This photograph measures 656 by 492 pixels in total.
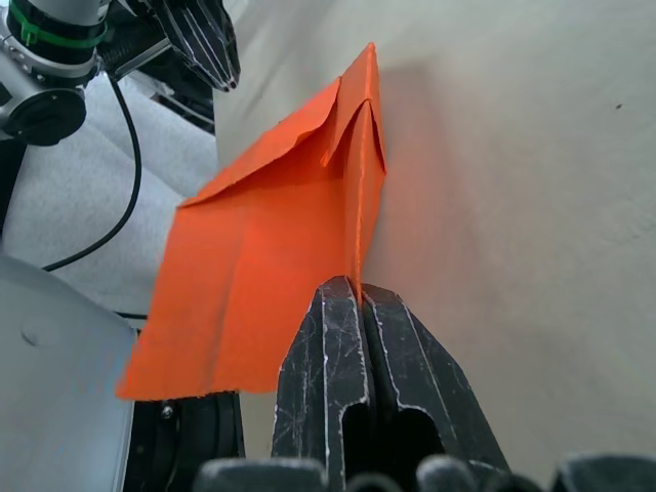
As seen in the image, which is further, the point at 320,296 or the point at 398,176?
the point at 398,176

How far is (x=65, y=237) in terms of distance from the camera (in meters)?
0.436

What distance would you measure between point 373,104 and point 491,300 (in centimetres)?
7.7

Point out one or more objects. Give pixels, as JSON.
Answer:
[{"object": "paper", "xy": [268, 247]}]

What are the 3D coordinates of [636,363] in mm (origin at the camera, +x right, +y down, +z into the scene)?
(63, 25, 82)

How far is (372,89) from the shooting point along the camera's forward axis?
0.472ft

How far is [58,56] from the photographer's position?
26.9 centimetres

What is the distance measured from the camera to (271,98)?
10.99 inches

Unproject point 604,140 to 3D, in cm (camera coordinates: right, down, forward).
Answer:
(7.0, -2.6, 10.1)

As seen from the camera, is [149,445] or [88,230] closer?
[149,445]

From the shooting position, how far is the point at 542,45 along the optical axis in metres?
0.125

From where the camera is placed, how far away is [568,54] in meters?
0.117

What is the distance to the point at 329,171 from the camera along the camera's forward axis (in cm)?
16.2

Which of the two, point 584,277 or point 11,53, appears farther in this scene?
point 11,53

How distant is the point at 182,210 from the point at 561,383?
0.175m

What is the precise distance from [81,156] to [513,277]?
508 mm

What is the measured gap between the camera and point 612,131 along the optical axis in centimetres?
10.1

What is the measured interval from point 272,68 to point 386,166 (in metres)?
0.183
